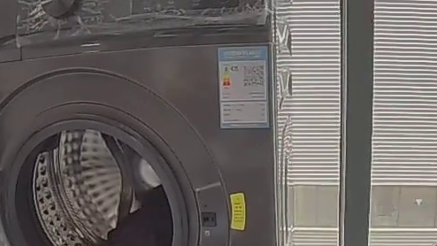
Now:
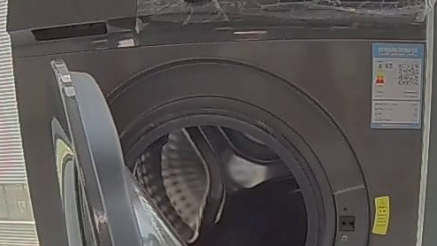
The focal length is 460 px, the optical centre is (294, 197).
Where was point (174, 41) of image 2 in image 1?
[50, 54]
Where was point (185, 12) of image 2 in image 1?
[55, 28]
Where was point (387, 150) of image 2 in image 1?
[237, 150]
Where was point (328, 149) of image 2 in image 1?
[185, 149]
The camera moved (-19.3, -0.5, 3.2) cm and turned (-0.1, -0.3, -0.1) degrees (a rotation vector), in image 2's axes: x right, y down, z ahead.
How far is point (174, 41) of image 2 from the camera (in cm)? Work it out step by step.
In image 1: (50, 54)
Lens distortion: too large to triangulate
Depth by eye ≈ 56.3 cm
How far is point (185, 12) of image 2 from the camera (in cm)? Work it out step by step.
In image 1: (55, 28)
Lens distortion: too large to triangulate
Depth by eye ≈ 54.7 cm
